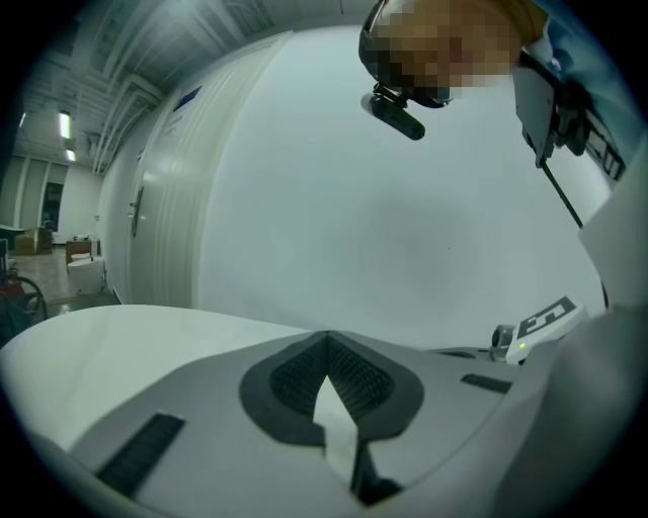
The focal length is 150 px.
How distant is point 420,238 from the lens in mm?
212

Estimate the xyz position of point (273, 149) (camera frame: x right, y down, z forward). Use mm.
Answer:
(-97, -205, 244)

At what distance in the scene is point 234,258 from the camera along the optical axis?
0.903 feet

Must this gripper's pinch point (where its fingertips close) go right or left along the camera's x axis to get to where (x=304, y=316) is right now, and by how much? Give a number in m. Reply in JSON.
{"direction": "left", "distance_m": 0.045}

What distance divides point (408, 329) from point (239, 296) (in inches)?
12.63

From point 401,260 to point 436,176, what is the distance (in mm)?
152

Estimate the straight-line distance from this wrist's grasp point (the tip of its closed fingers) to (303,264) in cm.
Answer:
15.4

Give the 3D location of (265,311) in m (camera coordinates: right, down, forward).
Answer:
(-0.113, 0.101, 0.272)

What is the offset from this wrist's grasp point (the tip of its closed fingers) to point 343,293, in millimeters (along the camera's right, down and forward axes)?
(22, 5, 133)

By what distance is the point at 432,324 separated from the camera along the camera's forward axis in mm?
218

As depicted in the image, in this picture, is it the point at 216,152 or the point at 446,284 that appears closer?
the point at 446,284

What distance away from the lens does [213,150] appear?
27.0 cm

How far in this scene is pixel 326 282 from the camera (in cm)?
24.6

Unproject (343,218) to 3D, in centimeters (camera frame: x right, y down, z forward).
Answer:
(2.8, -6.3, 23.2)

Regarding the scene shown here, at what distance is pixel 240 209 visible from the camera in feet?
0.869

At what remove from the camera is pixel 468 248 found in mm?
197

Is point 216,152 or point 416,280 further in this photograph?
point 216,152

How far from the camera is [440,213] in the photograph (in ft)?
0.664

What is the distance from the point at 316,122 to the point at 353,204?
176 millimetres

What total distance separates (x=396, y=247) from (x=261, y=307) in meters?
0.260

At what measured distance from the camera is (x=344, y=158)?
0.733 ft

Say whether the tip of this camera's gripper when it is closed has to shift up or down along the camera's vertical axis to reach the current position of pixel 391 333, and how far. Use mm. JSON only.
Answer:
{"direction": "down", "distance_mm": 74}

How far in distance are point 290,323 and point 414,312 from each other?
0.217 m

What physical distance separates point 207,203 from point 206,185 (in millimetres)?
46
